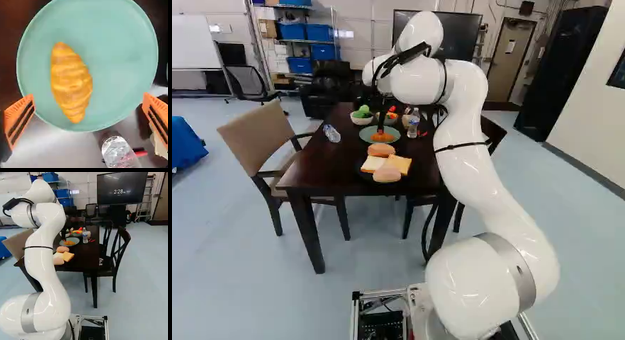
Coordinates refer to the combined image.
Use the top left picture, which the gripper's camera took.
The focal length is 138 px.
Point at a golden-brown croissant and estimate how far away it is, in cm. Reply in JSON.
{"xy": [71, 82], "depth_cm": 20.2}
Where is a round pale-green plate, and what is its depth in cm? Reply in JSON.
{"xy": [120, 41], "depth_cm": 24.9}
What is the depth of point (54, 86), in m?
0.205
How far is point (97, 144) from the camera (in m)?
0.309
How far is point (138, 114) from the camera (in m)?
0.321
